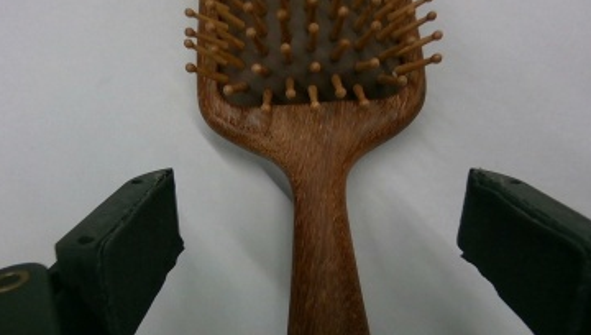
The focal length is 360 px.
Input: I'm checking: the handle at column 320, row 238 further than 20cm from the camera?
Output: nope
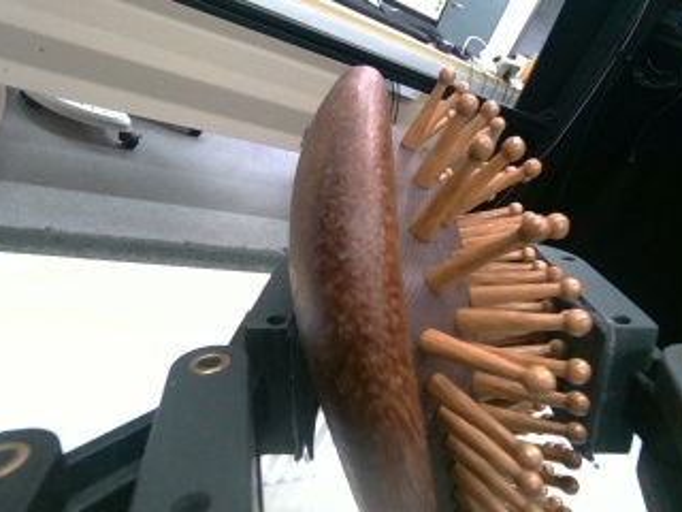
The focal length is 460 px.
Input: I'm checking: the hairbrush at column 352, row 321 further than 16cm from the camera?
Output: nope
